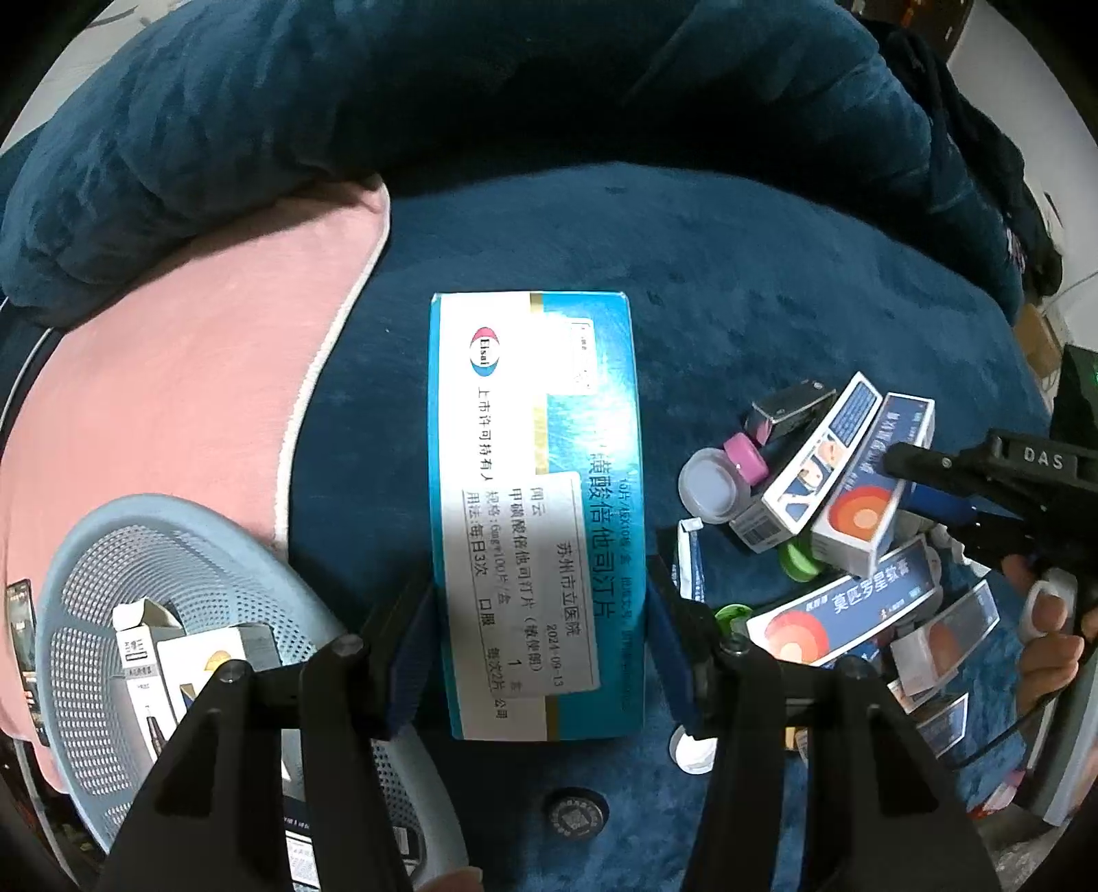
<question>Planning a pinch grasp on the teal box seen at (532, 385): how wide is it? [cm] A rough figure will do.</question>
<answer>5</answer>
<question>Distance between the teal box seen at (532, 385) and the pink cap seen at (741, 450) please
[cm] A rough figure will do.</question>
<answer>15</answer>
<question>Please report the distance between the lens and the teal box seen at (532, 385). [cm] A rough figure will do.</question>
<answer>10</answer>
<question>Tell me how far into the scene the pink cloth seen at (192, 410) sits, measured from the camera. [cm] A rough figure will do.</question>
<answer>21</answer>
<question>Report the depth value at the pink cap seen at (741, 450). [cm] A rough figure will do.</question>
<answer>21</answer>
